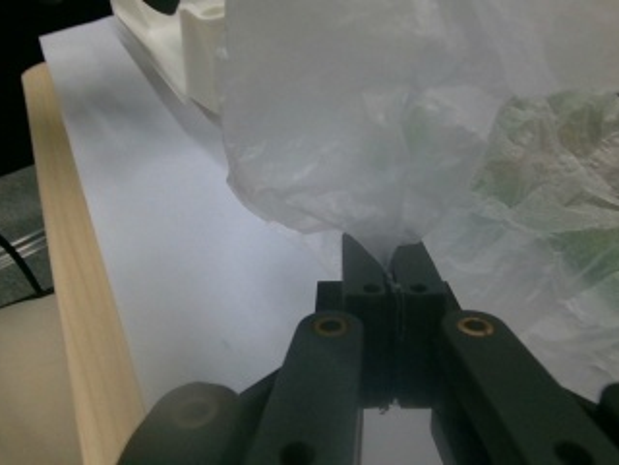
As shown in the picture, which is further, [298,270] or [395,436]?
[298,270]

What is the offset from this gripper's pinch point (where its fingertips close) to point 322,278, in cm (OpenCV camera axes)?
(-1.1, 1.5, 8.5)

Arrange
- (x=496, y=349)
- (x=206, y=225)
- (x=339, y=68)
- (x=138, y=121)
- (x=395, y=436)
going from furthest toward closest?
(x=138, y=121) > (x=206, y=225) > (x=395, y=436) > (x=339, y=68) > (x=496, y=349)

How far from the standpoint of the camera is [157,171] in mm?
278

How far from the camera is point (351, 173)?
0.320 feet

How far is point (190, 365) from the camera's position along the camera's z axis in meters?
0.178

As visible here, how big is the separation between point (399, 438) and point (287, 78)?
12.4 centimetres

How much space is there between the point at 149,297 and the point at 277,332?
0.069m

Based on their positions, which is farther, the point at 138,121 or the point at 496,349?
the point at 138,121

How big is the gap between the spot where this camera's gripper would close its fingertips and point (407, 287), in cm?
3.1

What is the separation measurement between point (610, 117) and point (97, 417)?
29.7 centimetres

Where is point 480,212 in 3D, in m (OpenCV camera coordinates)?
(0.081, -0.010, 0.193)

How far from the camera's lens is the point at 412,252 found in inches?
3.79

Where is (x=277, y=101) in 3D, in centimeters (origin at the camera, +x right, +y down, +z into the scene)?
(-0.7, -3.0, 9.6)

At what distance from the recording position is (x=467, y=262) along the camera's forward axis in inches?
7.10

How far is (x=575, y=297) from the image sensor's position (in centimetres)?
16.2

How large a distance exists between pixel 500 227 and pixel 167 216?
0.178 metres

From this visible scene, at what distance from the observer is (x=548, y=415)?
0.048 m

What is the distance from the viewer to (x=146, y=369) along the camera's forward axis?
0.180m

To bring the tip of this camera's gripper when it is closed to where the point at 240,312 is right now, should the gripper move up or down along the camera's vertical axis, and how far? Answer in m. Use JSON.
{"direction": "down", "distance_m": 0.030}

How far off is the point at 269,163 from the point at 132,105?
284 mm

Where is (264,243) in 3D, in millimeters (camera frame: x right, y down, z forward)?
(-23, 5, 218)

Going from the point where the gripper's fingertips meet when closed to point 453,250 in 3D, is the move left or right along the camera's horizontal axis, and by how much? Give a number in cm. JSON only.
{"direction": "right", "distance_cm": 4.8}

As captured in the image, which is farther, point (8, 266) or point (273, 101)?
point (8, 266)

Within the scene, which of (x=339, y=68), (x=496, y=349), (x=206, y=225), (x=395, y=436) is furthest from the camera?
(x=206, y=225)

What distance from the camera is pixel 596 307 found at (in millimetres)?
158

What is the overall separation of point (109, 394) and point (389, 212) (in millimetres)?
162
